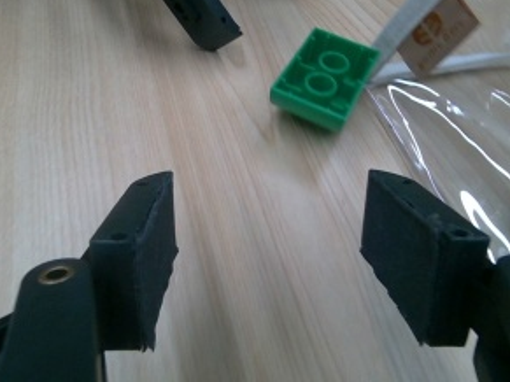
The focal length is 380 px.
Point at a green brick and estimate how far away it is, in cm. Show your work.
Position in the image: (319, 84)
Edges: (291, 60), (359, 94)
Size in pixels = √((359 - 291)² + (94 - 60)²) = 76 px
Physical size ≈ 3.1 cm
Depth = focal length · physical size / size in pixels = 380 · 3.1 / 76 = 15.5 cm
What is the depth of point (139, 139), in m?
0.160
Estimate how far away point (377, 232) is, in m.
0.093
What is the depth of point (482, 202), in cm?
15.4
